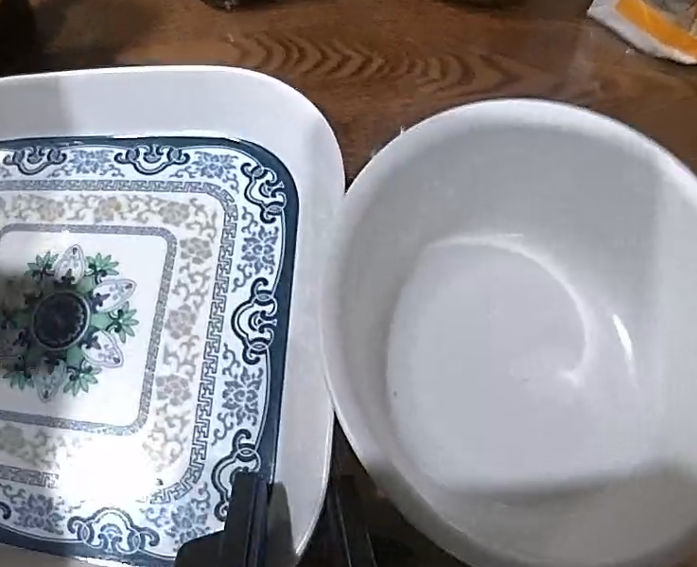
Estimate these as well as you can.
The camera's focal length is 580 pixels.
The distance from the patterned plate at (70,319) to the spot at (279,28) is 0.145 meters.
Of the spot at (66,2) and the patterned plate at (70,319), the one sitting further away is the spot at (66,2).
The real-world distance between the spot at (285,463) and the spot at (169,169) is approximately 0.091 meters.
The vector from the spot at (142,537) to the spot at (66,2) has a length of 0.237 meters.
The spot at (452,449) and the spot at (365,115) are 0.121 meters apart.
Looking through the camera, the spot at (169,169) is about 0.163 meters away.
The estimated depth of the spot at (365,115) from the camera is 0.203 meters.
